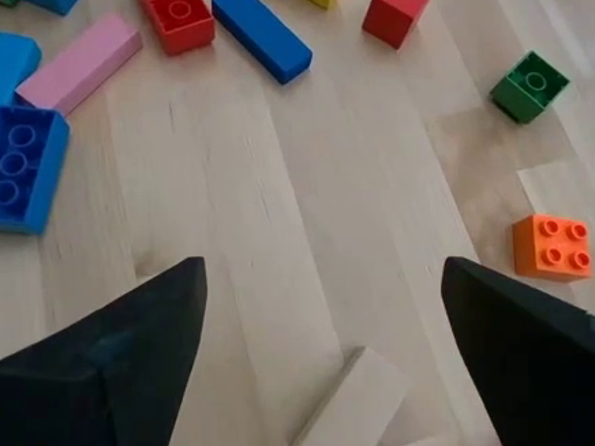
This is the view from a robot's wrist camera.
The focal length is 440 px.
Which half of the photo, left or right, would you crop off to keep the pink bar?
right
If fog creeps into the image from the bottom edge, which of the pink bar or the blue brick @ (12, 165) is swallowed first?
the blue brick
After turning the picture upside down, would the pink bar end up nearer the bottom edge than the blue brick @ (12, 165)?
yes
